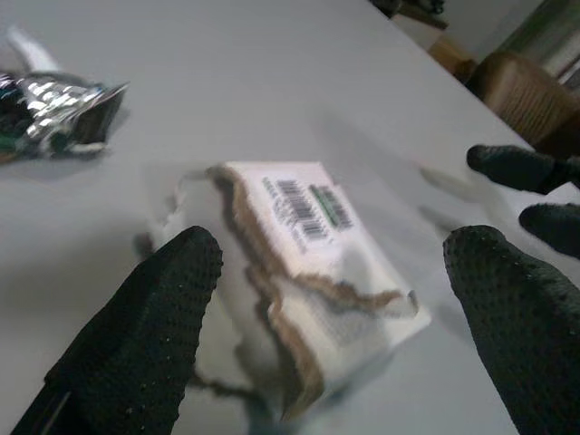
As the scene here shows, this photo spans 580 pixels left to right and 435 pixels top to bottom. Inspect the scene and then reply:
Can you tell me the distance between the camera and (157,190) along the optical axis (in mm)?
172

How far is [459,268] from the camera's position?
0.09m

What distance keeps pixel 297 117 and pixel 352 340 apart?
7.32 inches

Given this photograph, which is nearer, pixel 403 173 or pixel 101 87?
pixel 101 87

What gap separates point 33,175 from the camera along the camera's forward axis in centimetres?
14.7

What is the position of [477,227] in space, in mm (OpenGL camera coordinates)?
(46, -2, -94)

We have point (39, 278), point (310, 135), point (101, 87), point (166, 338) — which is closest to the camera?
point (166, 338)

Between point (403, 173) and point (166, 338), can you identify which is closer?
point (166, 338)

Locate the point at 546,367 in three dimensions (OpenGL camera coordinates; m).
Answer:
(0.043, -0.026, -0.063)

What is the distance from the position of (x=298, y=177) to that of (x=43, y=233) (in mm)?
112

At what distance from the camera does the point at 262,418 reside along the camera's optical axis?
0.13 metres

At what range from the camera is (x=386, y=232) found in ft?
0.79

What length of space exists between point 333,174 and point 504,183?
12.4cm

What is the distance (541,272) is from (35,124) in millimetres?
165

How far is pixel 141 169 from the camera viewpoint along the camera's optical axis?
17.5 cm

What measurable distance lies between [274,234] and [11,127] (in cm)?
10.2

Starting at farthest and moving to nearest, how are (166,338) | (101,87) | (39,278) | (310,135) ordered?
1. (310,135)
2. (101,87)
3. (39,278)
4. (166,338)

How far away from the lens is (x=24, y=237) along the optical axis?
5.10 inches

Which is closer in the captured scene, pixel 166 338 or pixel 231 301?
pixel 166 338

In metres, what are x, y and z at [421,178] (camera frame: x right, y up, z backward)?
(0.111, 0.035, -0.321)

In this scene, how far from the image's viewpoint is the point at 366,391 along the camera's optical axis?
0.519 feet

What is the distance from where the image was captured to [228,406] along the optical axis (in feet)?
0.41

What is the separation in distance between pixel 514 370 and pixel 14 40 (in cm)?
22.6
